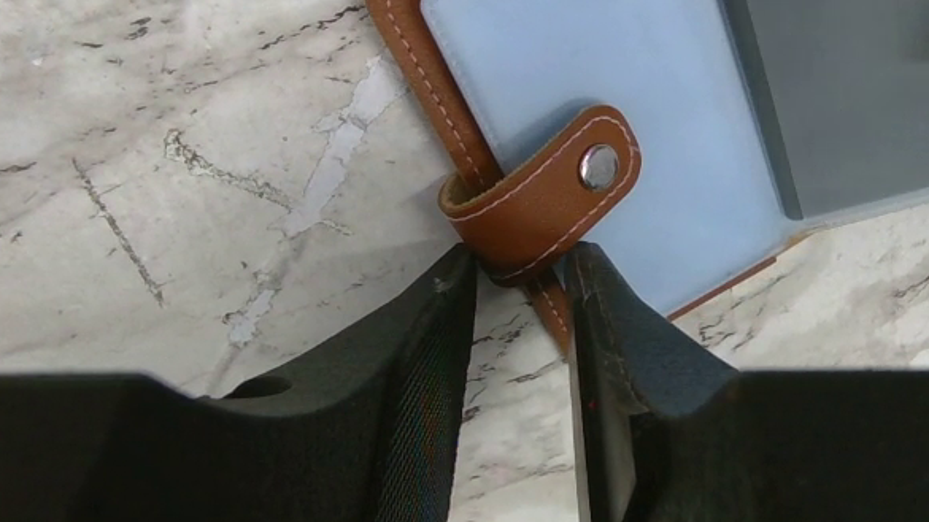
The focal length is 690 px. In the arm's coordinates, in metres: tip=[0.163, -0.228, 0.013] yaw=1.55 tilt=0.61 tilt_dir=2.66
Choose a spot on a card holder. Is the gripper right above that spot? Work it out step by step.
Card holder: at (732, 7)
Where the gripper would land: (520, 256)
Offset right in the image ≈ 0.045 m
Offset up in the image ≈ 0.051 m
Image right, in the arm's axes = (cos(yaw), sin(yaw)) = (cos(1.55), sin(1.55)) = (0.021, 1.000)
Image up, in the arm's axes = (-sin(yaw), cos(yaw)) = (-1.000, 0.021)
Move = offset right × image right + offset up × image up = 0.045 × (0.021, 1.000) + 0.051 × (-1.000, 0.021) = (-0.050, 0.046) m
Goal = tip + move = (0.163, -0.228) + (-0.050, 0.046) = (0.113, -0.182) m
Distance to move = √((-0.050)² + 0.046²) = 0.068 m
Lined up (within 0.02 m)? 0.068 ≥ 0.02, so no
